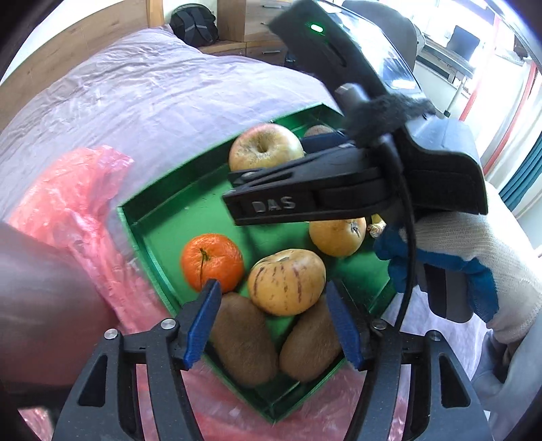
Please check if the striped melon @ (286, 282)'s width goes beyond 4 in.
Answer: no
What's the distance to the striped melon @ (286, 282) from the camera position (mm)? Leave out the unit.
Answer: 123
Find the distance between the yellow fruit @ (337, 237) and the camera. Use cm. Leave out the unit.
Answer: 15.2
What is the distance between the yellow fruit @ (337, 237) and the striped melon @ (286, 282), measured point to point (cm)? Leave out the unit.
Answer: 5.6
